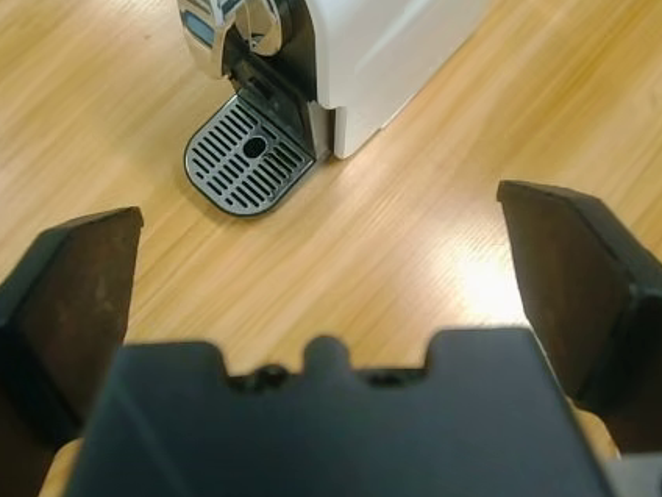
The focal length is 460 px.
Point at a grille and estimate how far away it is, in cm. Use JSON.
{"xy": [244, 161], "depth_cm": 35.0}
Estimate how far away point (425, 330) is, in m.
0.348
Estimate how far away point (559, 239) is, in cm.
9.6
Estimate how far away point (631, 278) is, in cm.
7.4
